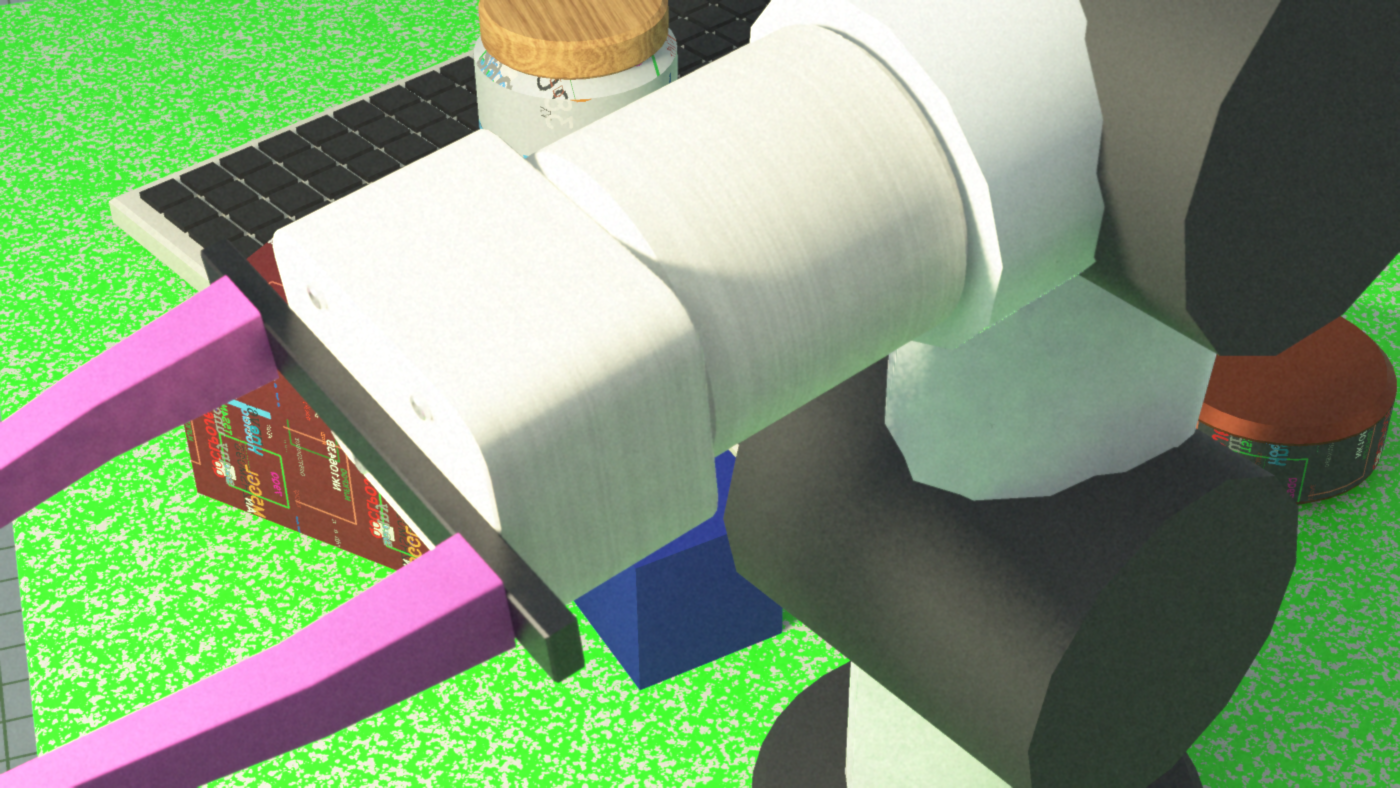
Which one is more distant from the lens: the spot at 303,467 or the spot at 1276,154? I think the spot at 303,467.
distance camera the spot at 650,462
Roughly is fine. I'd say 0.36 m.
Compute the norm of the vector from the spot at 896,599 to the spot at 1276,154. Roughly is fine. Roughly 0.16 m.
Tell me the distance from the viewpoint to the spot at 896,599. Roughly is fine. The spot at 896,599 sits about 0.51 m away.
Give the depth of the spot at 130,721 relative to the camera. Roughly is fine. Approximately 0.32 m.
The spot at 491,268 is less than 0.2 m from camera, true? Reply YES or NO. NO
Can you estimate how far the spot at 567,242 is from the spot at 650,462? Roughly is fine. About 0.04 m, straight-line.
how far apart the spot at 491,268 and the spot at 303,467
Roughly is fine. Approximately 0.38 m.
